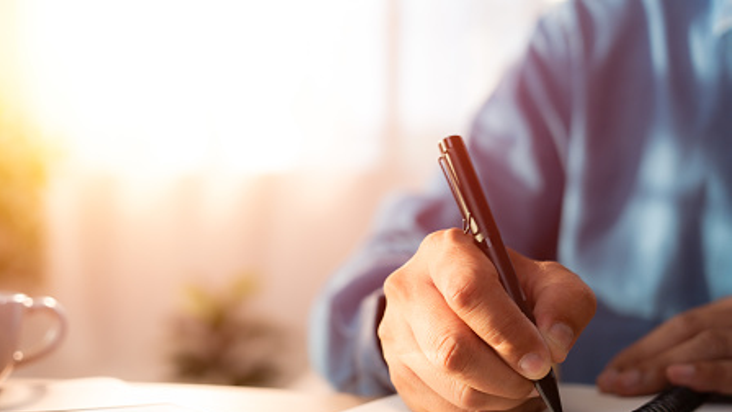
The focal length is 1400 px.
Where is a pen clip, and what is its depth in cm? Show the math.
Location: (459, 195)
Opposite edges: (440, 143), (477, 241)
Size in the image = sqrt((477 - 440)^2 + (241 - 143)^2) = 105 px
Real size: about 4.5 cm
Depth = focal length * real size / size in the image = 1400 * 4.5 / 105 = 60.0 cm
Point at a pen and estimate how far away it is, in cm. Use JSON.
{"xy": [490, 241], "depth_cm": 59.5}
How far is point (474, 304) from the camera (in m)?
0.569
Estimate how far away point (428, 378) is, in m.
0.609
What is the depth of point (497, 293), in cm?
57.1
